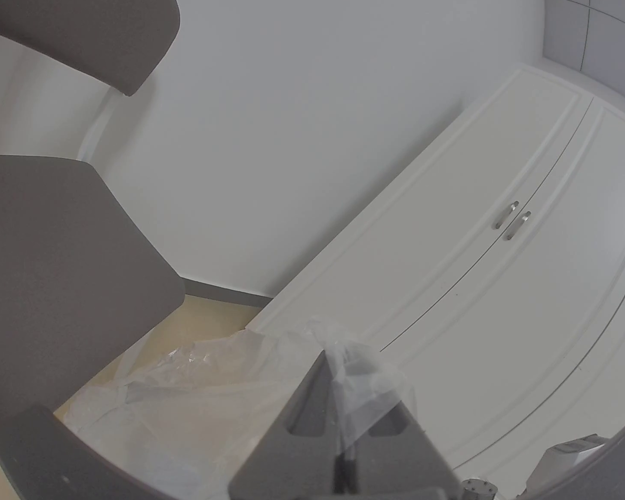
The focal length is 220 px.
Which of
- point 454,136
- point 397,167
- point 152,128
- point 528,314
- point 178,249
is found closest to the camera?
point 528,314

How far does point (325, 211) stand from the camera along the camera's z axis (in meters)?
0.985

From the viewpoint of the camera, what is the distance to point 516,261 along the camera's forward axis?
441 millimetres

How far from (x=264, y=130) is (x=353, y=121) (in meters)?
0.324

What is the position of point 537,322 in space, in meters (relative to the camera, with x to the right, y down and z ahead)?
(0.544, 0.193, 0.372)

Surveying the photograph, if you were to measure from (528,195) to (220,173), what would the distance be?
36.81 inches

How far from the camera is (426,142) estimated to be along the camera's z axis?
0.939m

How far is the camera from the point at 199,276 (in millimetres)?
917

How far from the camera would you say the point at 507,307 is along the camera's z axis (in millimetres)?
430

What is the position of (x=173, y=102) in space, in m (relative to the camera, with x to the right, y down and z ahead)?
(-0.362, -0.357, 0.449)

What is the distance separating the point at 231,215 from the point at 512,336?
932 millimetres

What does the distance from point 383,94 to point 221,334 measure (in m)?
1.151

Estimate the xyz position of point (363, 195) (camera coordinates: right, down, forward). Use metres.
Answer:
(0.238, -0.258, 1.021)

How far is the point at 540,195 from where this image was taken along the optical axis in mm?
428

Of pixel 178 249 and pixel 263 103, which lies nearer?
pixel 263 103

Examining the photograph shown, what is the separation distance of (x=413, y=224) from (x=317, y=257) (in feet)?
1.152

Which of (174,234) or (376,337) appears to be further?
(174,234)

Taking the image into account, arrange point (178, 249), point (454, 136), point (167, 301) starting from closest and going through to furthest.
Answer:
point (167, 301), point (454, 136), point (178, 249)

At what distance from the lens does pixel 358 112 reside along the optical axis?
27.27 inches

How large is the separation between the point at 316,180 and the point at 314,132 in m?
0.192

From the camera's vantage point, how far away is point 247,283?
1095mm

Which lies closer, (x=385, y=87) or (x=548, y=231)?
(x=548, y=231)

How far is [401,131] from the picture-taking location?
83.0 cm
